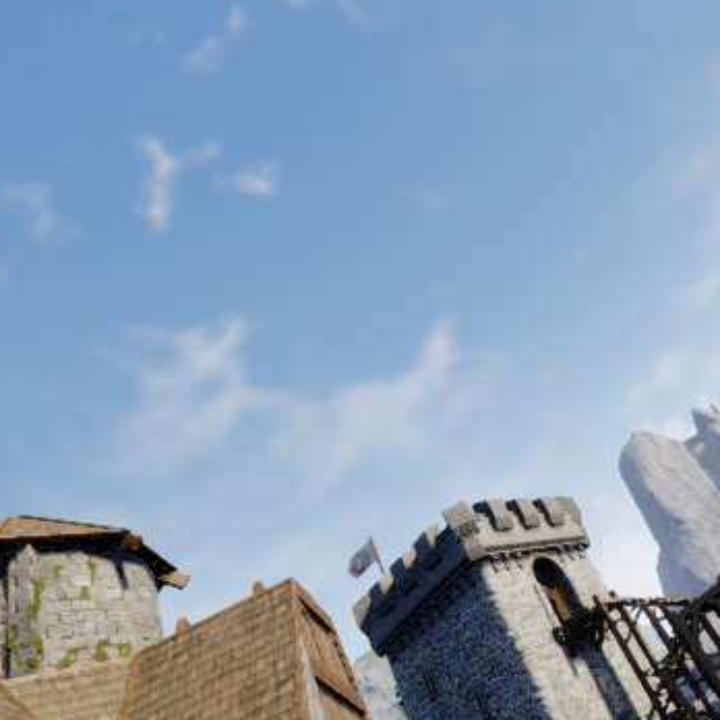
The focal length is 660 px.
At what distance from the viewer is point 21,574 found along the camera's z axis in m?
14.1

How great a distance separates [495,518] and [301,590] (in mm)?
26004

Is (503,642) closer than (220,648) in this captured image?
No

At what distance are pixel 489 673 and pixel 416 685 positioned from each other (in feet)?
19.1

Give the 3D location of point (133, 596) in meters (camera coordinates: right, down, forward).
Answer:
(-4.46, 4.98, 15.32)

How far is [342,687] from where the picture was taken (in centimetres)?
1372

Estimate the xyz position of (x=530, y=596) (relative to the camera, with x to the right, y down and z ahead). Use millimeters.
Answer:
(9750, 13095, 35951)

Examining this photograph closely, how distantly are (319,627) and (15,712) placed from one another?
5376 mm

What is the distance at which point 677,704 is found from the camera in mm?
32009

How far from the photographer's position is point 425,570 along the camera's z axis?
38.6 m

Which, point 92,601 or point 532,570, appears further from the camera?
point 532,570

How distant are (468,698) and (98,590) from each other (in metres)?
27.1

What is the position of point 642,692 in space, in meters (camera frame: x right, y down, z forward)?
(15.66, 18.18, 34.93)

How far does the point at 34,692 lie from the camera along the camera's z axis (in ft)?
40.5

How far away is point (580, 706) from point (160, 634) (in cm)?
2498

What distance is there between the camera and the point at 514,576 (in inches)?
1436

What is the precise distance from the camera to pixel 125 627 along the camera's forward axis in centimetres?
1457

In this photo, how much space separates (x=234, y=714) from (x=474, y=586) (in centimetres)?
2726

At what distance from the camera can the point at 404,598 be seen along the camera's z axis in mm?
39767

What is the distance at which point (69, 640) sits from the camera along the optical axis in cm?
1370

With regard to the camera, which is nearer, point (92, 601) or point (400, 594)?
point (92, 601)

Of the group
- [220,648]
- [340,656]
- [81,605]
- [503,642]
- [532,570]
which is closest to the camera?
[220,648]

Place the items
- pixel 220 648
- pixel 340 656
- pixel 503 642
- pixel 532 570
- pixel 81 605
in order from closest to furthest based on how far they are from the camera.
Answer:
pixel 220 648 < pixel 81 605 < pixel 340 656 < pixel 503 642 < pixel 532 570
